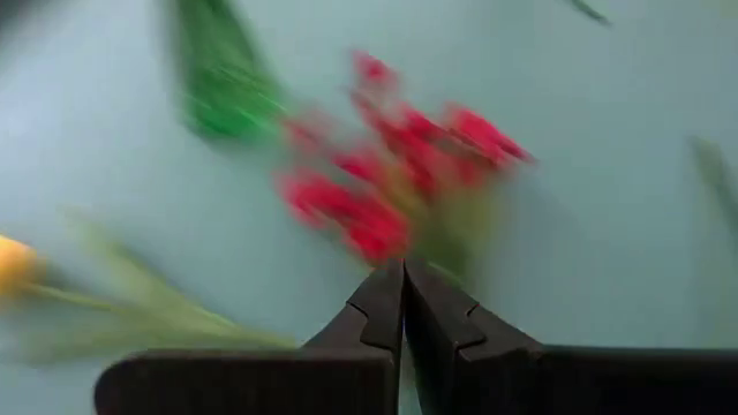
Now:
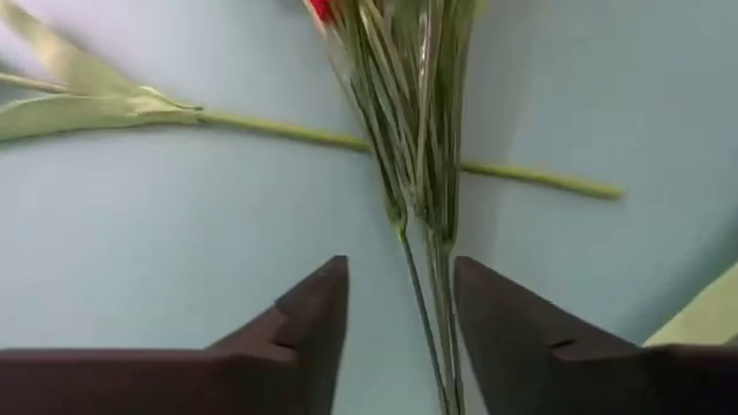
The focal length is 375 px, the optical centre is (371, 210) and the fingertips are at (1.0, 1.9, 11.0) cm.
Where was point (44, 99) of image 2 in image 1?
[107, 321]
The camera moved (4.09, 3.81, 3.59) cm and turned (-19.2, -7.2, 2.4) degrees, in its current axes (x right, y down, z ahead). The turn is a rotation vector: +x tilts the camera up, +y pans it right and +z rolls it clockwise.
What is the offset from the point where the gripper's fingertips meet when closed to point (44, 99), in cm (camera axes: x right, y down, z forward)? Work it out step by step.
Match in image 1: (107, 321)
Lens distortion: small
With the camera's turn undone = (107, 321) rotated by (19.2, 7.2, -2.4) degrees = (183, 198)
Parallax in x = 183 - 44 = 139 px
Pixels from centre = 183 - 371 = -188 px
Depth = (focal length · move right - pixels from centre · move ahead) / parallax = (375 · 4.09 - (-188) · 3.59) / 139 = (1533.75 - (-674.92)) / 139 = 2208.67 / 139 = 15.9 cm
Right of the camera ≈ -14.1 cm
Down from the camera ≈ -4.7 cm
Offset = (right, down, depth) - fingertips = (-14.1, -4.7, 15.9) - (1.0, 1.9, 11.0) = (-15.1, -6.6, 4.9) cm
Would the fingertips close on that exact spot? no
